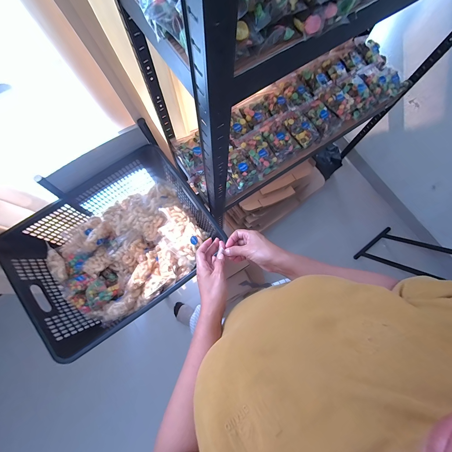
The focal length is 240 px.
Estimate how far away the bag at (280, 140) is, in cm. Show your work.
Edges: (267, 121), (291, 155)
Actual size ≈ 14.2 cm
Size in the image = √((291 - 267)² + (155 - 121)²) = 42 px
Distance from the camera = focal length × actual size / size in the image = 240 × 14.2 / 42 = 81.1 cm
